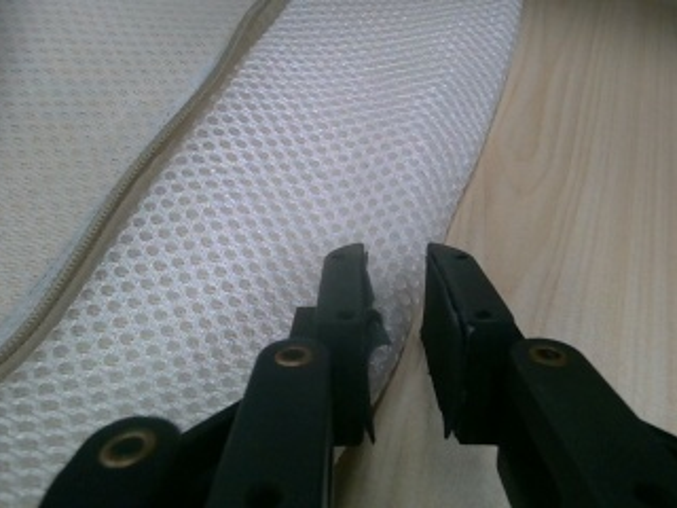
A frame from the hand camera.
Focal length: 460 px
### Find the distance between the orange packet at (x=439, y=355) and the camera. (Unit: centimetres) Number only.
No orange packet in this image

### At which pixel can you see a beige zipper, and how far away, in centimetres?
(x=113, y=227), 11.6 centimetres

